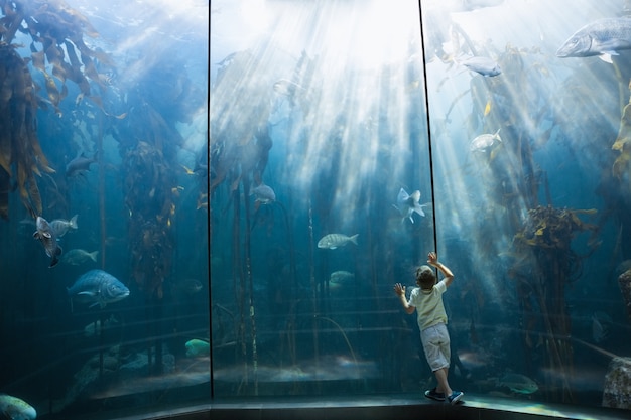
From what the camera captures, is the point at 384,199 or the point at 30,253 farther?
the point at 384,199

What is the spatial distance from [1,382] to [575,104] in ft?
30.4

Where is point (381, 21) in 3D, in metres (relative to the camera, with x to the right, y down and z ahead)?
(1.24, -3.53, 7.10)

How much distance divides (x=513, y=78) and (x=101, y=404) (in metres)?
7.90

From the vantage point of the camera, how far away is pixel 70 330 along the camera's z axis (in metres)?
5.85

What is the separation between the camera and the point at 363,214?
9.19m

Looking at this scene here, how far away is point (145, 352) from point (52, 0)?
210 inches

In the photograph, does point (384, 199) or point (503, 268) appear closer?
point (503, 268)

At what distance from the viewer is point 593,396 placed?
4852 mm

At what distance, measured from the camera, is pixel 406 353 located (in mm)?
6734

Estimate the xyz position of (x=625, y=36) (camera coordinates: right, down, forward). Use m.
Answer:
(3.91, -2.19, 4.79)

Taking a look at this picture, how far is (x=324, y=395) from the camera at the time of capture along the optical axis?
3.95 metres

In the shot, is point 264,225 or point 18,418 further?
point 264,225

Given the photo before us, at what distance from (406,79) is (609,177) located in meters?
4.09

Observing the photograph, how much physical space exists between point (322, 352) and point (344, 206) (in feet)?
11.9

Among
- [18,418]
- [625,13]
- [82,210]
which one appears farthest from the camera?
[82,210]

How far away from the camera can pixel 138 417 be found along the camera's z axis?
3.43 m

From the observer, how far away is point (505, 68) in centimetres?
632

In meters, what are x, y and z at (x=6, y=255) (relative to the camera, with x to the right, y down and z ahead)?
(-4.26, 0.63, 5.23)

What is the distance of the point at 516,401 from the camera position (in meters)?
3.67

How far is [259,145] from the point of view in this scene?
691cm

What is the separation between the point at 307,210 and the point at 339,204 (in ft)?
2.64

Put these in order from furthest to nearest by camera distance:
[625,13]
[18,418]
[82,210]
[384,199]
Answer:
[384,199]
[82,210]
[625,13]
[18,418]
